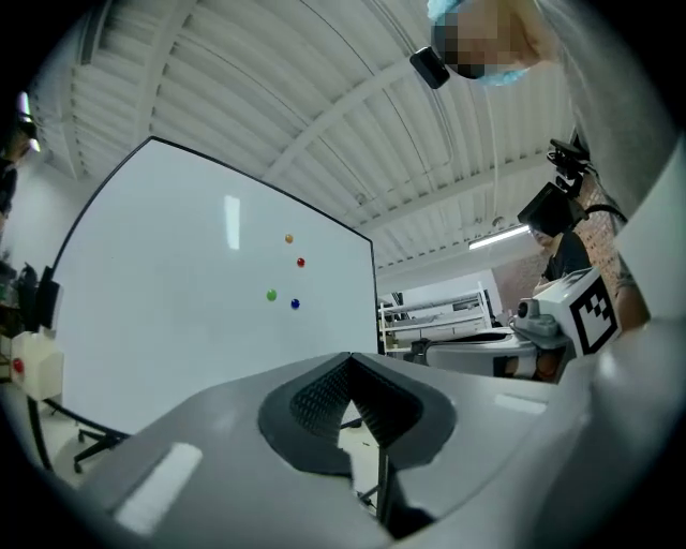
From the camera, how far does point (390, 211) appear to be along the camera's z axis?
89.05 inches

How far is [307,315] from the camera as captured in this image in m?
0.530

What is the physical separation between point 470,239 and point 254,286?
367.1cm

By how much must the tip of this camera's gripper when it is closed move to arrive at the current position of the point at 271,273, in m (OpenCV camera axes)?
(-0.248, -0.048, 0.385)

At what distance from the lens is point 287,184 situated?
183.6 cm

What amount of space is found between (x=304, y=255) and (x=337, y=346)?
0.364 metres

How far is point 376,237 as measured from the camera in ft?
9.310

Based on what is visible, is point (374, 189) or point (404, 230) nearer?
point (374, 189)

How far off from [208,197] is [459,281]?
611.2 cm

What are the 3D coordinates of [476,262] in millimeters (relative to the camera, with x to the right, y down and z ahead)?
(2756, -217, 2895)

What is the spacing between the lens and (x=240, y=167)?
1532 millimetres

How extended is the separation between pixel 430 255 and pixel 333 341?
3.331 metres

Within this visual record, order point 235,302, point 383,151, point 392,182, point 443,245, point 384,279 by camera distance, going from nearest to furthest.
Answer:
point 235,302
point 383,151
point 392,182
point 443,245
point 384,279

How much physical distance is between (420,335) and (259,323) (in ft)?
15.031

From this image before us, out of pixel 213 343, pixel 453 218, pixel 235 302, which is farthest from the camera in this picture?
pixel 453 218

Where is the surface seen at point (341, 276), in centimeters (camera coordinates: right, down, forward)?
(-2.2, 1.6, 70.7)

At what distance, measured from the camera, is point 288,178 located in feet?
5.745

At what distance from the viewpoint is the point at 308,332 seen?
0.508 metres

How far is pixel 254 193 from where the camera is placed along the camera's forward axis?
0.541m

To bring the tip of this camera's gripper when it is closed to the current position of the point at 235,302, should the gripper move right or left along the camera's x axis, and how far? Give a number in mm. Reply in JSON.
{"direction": "left", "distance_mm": 313}

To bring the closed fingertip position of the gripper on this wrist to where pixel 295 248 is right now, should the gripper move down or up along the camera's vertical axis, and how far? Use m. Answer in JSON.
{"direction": "up", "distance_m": 0.145}

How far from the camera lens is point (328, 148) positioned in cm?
143.9

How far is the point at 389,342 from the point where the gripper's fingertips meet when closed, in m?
3.587

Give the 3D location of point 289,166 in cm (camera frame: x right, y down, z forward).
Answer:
(-64.5, -121.2, 160.9)

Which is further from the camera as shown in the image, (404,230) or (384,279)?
(384,279)

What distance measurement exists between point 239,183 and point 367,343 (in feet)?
2.732
